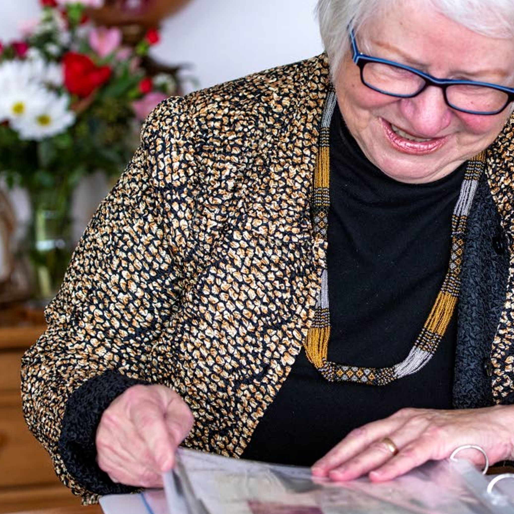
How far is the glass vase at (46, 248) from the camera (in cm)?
204.1
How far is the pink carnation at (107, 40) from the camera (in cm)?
206.6
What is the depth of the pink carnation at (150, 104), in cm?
206.2
